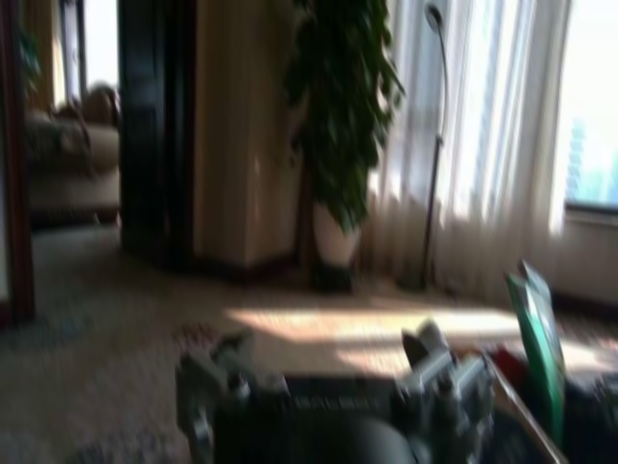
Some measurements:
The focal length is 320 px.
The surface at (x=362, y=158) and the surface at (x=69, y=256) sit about 202 cm from each other.
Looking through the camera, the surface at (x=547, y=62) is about 191 cm away.
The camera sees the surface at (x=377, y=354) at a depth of 135 cm.
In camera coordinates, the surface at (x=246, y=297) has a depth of 177 cm.
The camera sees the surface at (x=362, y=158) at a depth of 180 cm.
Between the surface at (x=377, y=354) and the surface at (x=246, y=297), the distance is 79 cm.
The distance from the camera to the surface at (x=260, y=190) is 200 cm.
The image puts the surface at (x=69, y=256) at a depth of 211 cm.
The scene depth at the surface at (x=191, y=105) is 195 cm.
